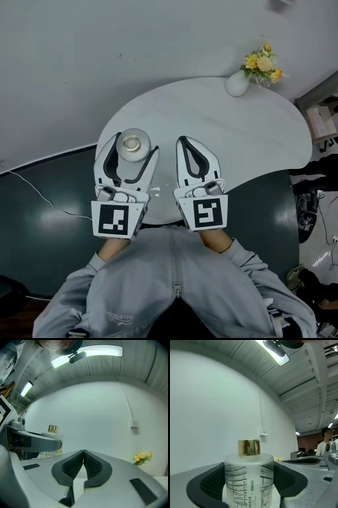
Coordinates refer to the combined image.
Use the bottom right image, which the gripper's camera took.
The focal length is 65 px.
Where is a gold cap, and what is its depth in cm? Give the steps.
Pixel: (248, 447)
Opposite edges: (238, 447), (259, 447)
Size in pixels = 259 - 238 = 21 px
Actual size ~ 2.7 cm
Depth = focal length * actual size / size in pixels = 65 * 2.7 / 21 = 8.4 cm
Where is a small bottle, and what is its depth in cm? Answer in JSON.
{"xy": [248, 488], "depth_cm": 5.9}
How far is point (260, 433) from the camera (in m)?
0.72
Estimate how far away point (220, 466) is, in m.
0.07
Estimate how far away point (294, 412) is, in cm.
233.6
